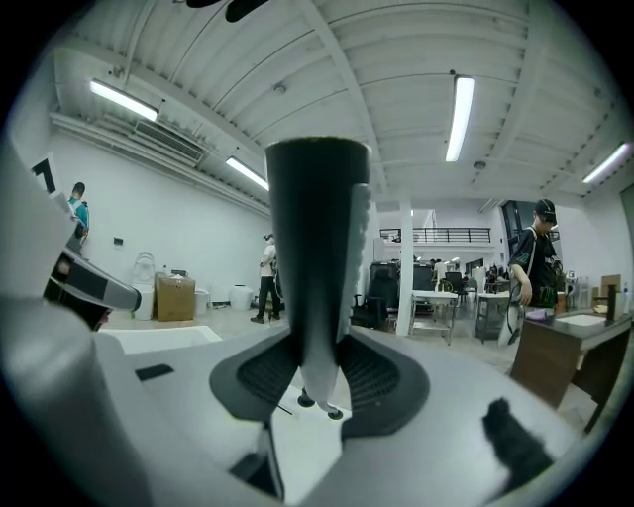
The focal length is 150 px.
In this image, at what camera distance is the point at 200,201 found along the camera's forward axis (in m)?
2.756

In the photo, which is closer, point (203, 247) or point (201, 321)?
point (201, 321)

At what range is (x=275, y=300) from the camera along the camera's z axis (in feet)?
9.335

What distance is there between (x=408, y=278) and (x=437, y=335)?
1227 millimetres

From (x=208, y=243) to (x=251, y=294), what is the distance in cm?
155.2

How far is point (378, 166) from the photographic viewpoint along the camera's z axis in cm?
216.4

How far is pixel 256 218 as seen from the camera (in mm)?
4073

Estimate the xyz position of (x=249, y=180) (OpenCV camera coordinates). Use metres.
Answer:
(-1.665, -1.691, 3.123)

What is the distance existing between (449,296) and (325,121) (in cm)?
315.7

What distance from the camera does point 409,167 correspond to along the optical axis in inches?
88.63

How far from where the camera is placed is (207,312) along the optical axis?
2.492 metres

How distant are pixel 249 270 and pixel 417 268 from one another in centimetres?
408.1

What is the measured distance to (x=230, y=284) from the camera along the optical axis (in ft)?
11.088

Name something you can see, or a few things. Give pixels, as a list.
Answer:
- dark handle (318, 248)

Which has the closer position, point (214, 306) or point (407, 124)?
point (407, 124)

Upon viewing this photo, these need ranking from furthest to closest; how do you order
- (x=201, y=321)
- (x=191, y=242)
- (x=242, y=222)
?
(x=242, y=222), (x=191, y=242), (x=201, y=321)

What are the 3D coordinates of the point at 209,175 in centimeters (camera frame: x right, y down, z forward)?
(-262.8, -183.2, 285.2)

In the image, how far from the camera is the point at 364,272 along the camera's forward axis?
323.4cm
